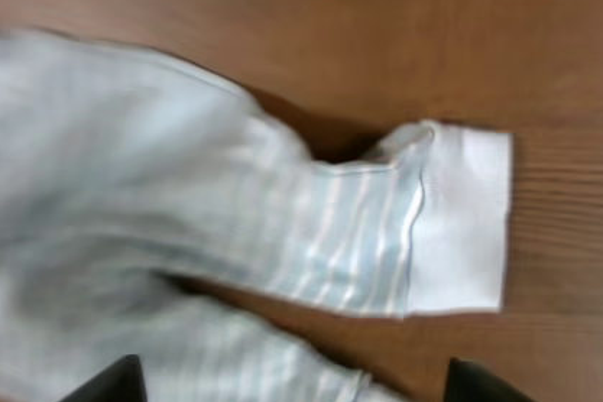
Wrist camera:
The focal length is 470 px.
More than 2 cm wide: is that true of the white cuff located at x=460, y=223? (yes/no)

Yes

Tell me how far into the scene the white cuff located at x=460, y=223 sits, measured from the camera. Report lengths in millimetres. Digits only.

175

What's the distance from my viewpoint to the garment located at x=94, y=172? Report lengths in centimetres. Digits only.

21.0

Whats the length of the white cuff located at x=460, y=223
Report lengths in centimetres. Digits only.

7.2

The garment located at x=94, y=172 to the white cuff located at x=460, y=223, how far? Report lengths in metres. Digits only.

0.158

